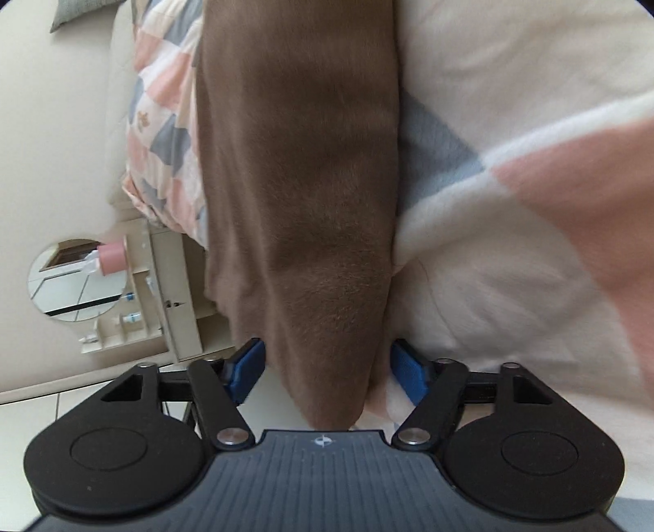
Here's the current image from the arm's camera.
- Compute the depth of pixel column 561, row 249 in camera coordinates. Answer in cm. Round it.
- That's 8 centimetres.
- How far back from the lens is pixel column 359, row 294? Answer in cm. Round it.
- About 13 centimetres.
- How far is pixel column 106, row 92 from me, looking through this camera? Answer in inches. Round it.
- Estimated at 33 inches.
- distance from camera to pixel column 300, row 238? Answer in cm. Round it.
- 12 centimetres.
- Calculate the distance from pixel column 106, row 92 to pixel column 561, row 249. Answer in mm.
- About 1464 millimetres.
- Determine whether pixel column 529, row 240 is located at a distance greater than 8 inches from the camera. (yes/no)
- no
